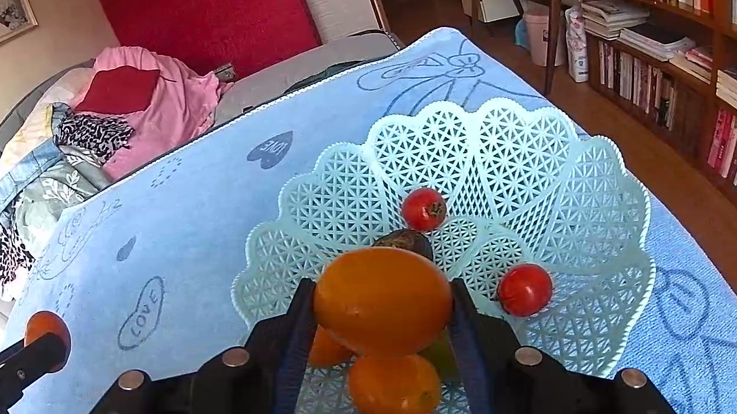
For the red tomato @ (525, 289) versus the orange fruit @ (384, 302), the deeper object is the red tomato.
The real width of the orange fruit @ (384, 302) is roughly 4.1cm.
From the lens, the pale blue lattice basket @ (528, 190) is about 21.4cm away.
